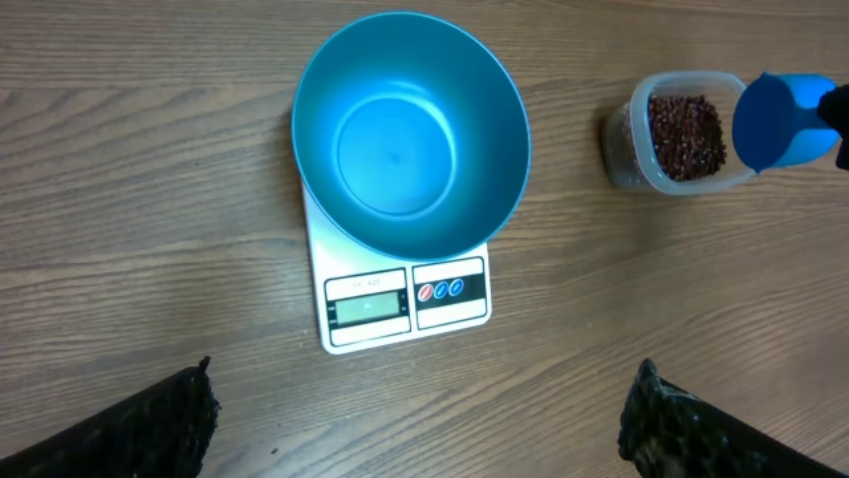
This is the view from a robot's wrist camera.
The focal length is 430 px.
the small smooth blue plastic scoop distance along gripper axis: 12 inches
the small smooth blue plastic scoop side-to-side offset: 12 inches right
